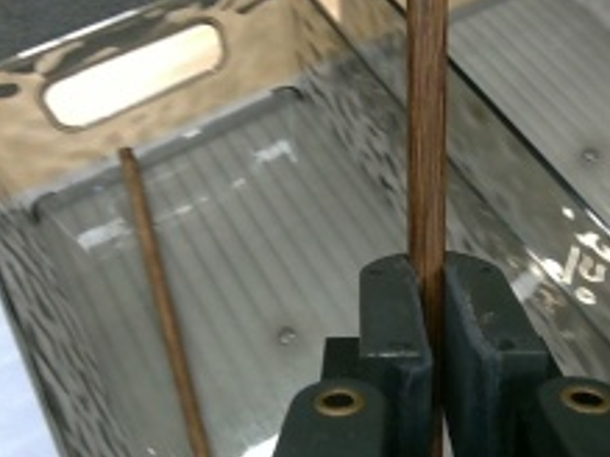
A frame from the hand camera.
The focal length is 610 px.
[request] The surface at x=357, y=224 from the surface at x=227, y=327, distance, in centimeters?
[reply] 7.8 cm
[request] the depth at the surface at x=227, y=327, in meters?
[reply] 0.269 m
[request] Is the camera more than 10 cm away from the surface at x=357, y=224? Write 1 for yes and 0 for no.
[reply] 1
